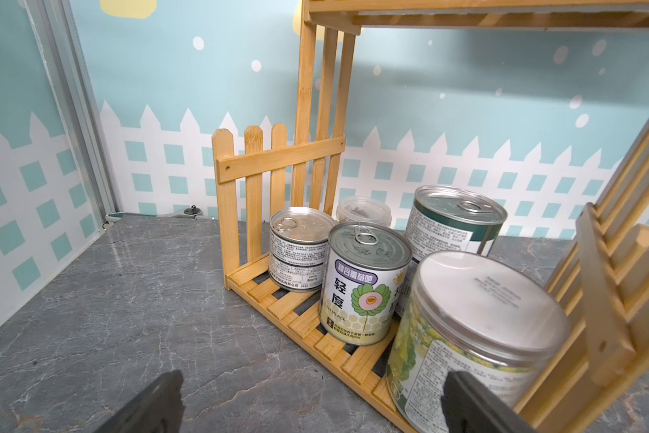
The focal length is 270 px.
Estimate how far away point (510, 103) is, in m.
0.447
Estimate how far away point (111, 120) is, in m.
0.414
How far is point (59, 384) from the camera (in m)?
0.218
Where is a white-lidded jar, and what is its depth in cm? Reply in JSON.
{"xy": [482, 323], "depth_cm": 14.8}
